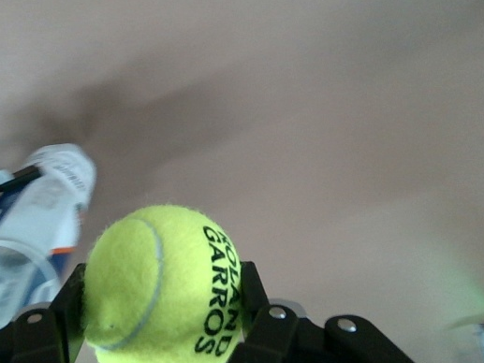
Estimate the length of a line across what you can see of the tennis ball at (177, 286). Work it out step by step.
Real span ~ 5.6 cm
Edges: (85, 286), (240, 286)
Span in pixels = 240 - 85 = 155 px
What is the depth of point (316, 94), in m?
0.41
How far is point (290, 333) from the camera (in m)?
0.10
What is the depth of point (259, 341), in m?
0.10
